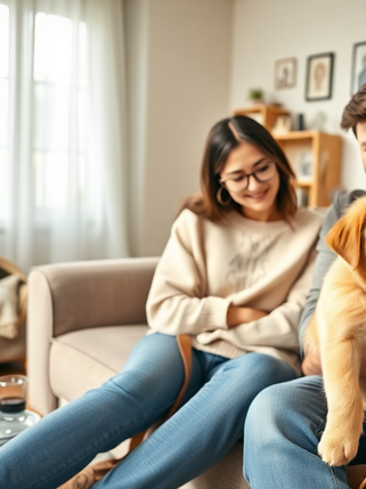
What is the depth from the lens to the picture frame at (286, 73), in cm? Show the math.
Edges: (285, 58), (285, 88)
Actual size parallel to the image plane ≈ 24.5 cm
Size in the image = 88 - 58 = 30 px
Focal length ≈ 570 px
Depth = focal length · actual size / size in the image = 570 · 24.5 / 30 = 465.5 cm
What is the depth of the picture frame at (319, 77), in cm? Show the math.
Edges: (320, 53), (317, 100)
Actual size parallel to the image plane ≈ 36.3 cm
Size in the image = √((320 - 317)² + (100 - 53)²) = 47 px
Depth = focal length · actual size / size in the image = 570 · 36.3 / 47 = 440.2 cm
